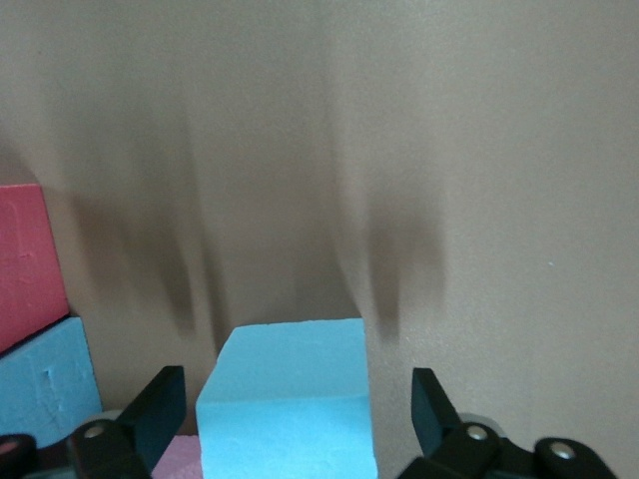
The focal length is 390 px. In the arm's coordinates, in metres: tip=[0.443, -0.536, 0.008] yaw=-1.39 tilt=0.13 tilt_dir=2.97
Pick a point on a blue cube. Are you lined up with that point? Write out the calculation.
Blue cube: at (285, 399)
Spot straight below the gripper: (298, 390)
Error right in the image: about 0.001 m
Error up in the image: about 0.024 m, ignoring height (the point only appears below the landing spot because of the viewpoint)
Image right, in the arm's axes = (cos(yaw), sin(yaw)) = (cos(-1.39), sin(-1.39)) = (0.180, -0.984)
Image up, in the arm's axes = (-sin(yaw), cos(yaw)) = (0.984, 0.180)
Move = error right * image right + error up * image up = 0.001 * (0.180, -0.984) + 0.024 * (0.984, 0.180) = (0.024, 0.003) m
New position = tip + move = (0.443, -0.536) + (0.024, 0.003) = (0.467, -0.533) m
Length of the move = sqrt(0.024^2 + 0.003^2) = 0.024 m
Lined up (within 0.02 m)? 0.024 >= 0.02, so no
